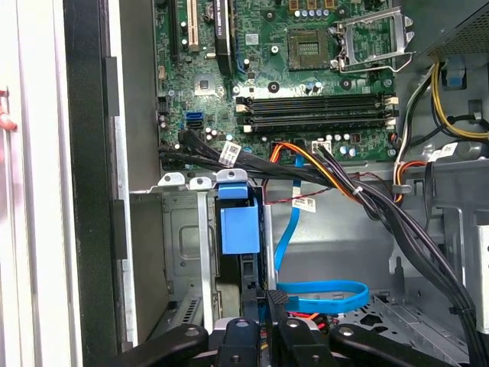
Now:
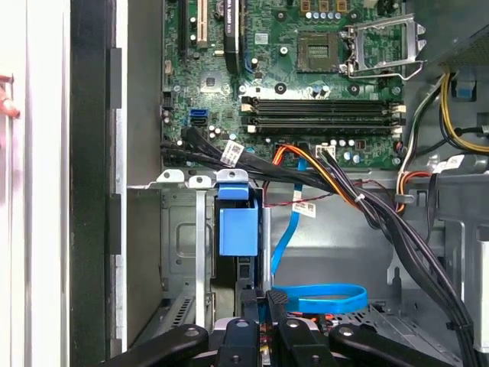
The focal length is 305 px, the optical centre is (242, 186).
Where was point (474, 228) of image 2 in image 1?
[470, 213]
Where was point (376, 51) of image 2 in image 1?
[365, 45]
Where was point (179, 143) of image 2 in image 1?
[177, 146]
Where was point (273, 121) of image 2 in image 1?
[268, 120]
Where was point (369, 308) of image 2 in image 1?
[373, 299]
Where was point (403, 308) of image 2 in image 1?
[407, 297]
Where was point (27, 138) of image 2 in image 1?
[25, 151]
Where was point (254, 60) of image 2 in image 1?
[246, 61]
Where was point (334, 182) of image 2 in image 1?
[331, 176]
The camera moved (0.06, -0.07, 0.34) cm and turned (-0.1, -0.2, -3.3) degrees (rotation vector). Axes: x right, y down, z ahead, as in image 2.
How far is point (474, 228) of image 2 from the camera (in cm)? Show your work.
In image 1: (470, 213)
Lens distortion: small
Without the rotation = (470, 213) rotated by (0.1, 0.2, 3.3) degrees = (470, 226)
Disparity in x = 470 - 474 = -4 px, too small to triangulate
Estimated depth ≈ 21.2 cm
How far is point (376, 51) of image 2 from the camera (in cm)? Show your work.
In image 1: (365, 45)
Lens distortion: small
Without the rotation = (365, 45) rotated by (0.1, 0.2, 3.3) degrees = (374, 52)
Disparity in x = 374 - 376 = -2 px, too small to triangulate
Estimated depth ≈ 30.7 cm
